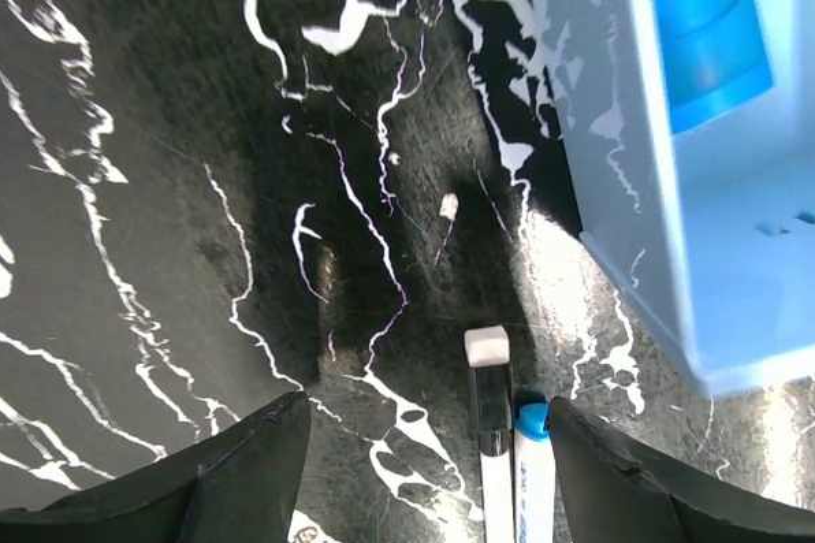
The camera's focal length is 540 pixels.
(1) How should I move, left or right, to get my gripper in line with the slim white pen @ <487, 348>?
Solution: For the slim white pen @ <487, 348>, it's right.
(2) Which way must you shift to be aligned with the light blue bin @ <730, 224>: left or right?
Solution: Should be right.
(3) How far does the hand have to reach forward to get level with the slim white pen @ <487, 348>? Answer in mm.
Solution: Looks like 12 millimetres.
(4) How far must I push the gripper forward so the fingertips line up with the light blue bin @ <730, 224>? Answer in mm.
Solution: Approx. 9 millimetres.
